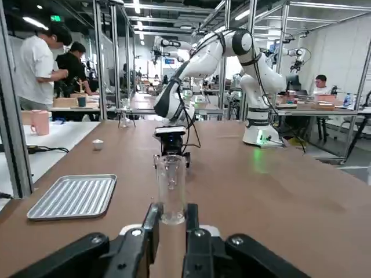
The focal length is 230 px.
From the viewpoint of this photo, the tube located at (171, 187) is 144mm away.
From the viewpoint of this photo, point (246, 174) is 886mm away.
From the viewpoint of this photo, point (159, 196) is 147mm away.
From the viewpoint of this photo, point (302, 215) is 627mm away.
From the viewpoint of this photo, point (307, 230) is 562mm away.
From the viewpoint of this photo, point (82, 96) is 2545mm away.
